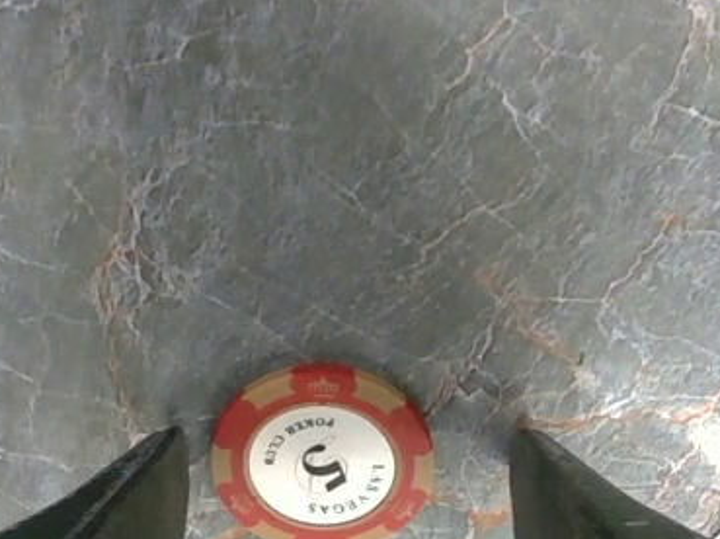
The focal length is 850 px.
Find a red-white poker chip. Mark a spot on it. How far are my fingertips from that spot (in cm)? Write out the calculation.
Where the fingertips would meet: pixel (347, 448), depth: about 14.9 cm
Red-white poker chip: pixel (324, 461), depth: about 14.4 cm
Forward = object depth - fingertip depth = 14.4 - 14.9 = -0.5 cm
Right of the fingertips: about -0.4 cm
Down from the fingertips: about 0.2 cm
Total distance = sqrt(forward^2 + right^2 + down^2) = sqrt((-0.5)^2 + (-0.4)^2 + 0.2^2) = 0.7 cm
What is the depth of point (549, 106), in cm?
12.2
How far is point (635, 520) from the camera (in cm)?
10.0
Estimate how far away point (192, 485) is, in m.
0.156
